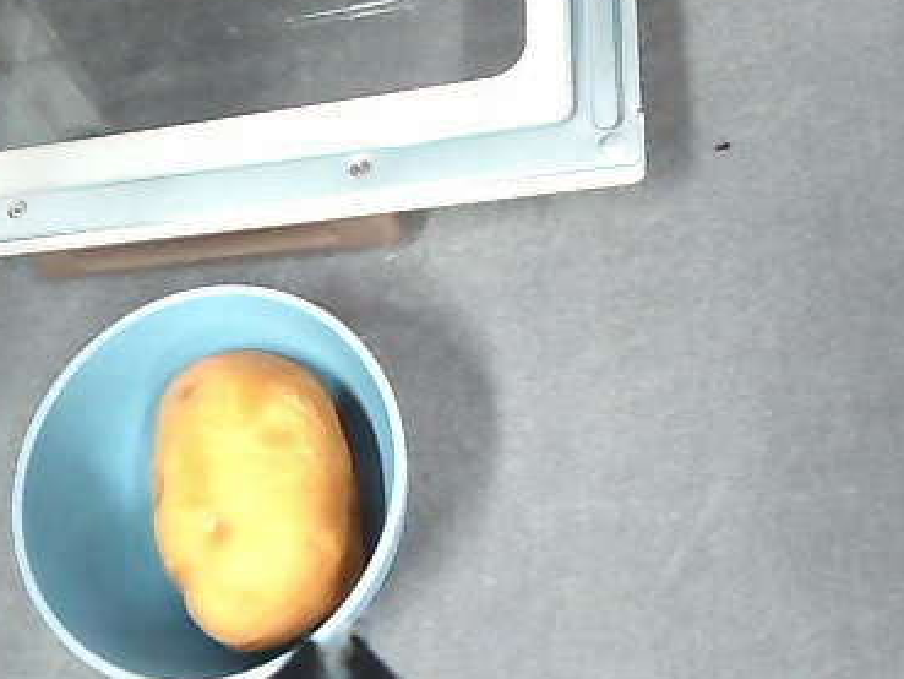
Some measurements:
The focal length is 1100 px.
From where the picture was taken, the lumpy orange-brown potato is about 30.8 cm away.
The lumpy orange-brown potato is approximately 5.8 cm in width.
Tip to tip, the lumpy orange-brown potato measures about 8.8 cm.
